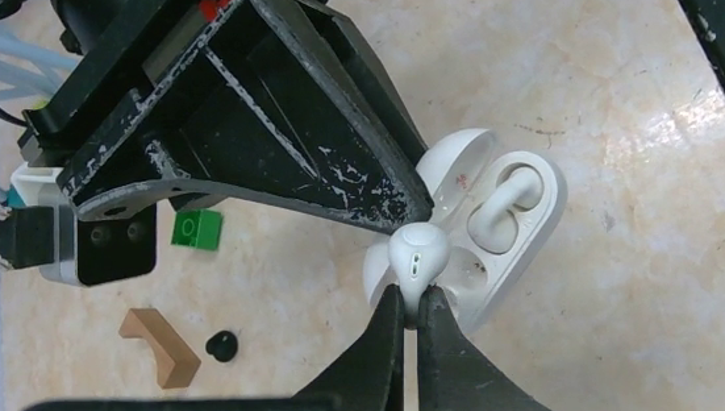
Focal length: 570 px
pixel (51,228) distance to camera (inches): 9
farther-by pixel (642,233) vs pixel (194,137) (inches): 4
pixel (457,340) camera distance (inches): 4
farther from lens, pixel (359,293) or pixel (130,42): pixel (359,293)
camera range to pixel (592,345) (inches): 12
